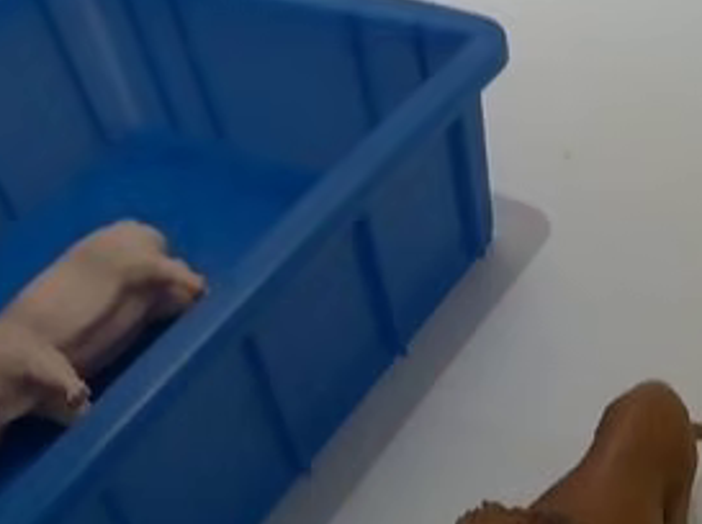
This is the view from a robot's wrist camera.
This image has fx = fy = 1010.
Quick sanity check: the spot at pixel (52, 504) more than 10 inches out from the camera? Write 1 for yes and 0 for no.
0
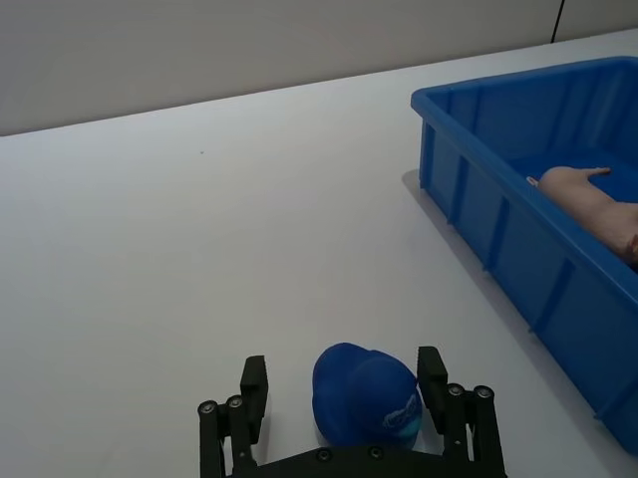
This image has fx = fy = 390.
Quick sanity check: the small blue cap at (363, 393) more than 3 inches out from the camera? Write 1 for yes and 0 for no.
1
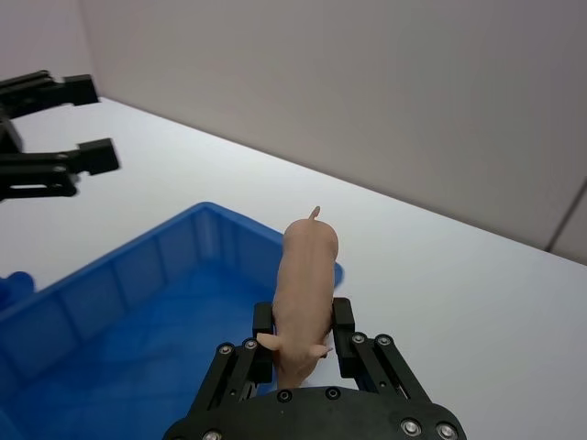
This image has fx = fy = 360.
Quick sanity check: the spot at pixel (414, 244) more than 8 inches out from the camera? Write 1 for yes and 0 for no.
1
